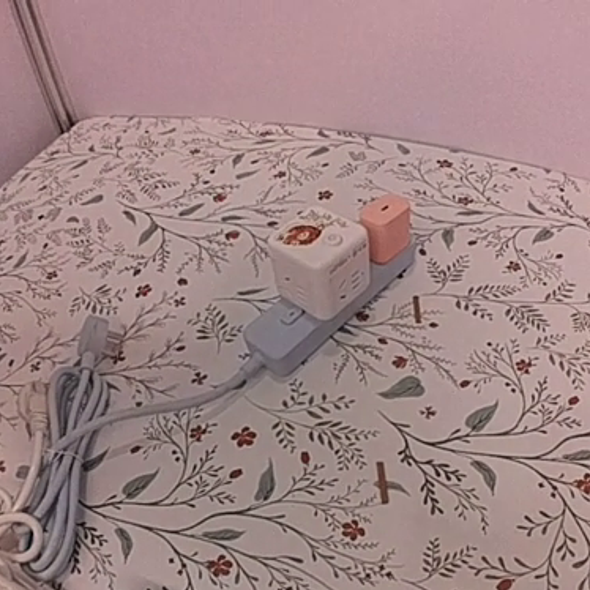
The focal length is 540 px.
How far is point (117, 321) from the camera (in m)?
0.462
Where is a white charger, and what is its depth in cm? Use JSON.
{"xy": [317, 251], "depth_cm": 36.3}
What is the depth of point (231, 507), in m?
0.348
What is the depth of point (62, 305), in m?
0.482
